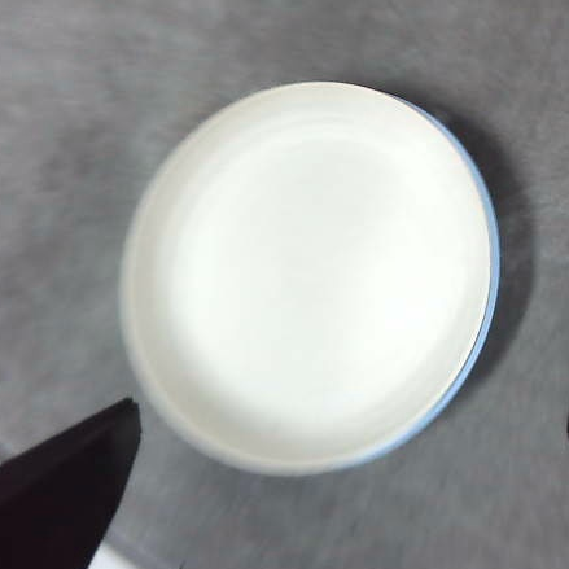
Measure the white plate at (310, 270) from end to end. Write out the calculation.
True size ~ 20.0 cm
Endpoints: (309, 83), (309, 472)
Apparent size = 472 - 83 = 389 px
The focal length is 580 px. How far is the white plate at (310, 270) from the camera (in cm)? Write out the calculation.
Distance = focal length * true size / apparent size = 580 * 20.0 / 389 = 29.8 cm
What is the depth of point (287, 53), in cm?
36.3
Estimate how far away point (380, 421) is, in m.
0.28
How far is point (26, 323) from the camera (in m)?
0.42
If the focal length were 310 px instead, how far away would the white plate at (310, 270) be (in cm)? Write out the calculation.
Distance = focal length * true size / apparent size = 310 * 20.0 / 389 = 15.9 cm
